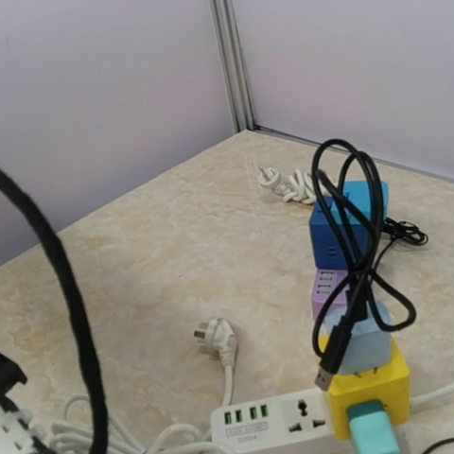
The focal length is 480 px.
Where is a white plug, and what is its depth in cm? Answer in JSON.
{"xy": [216, 333], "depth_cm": 47.6}
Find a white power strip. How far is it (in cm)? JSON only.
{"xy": [291, 423], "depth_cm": 37.3}
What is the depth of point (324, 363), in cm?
28.9
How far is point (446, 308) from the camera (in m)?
0.487
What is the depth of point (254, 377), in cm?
45.5
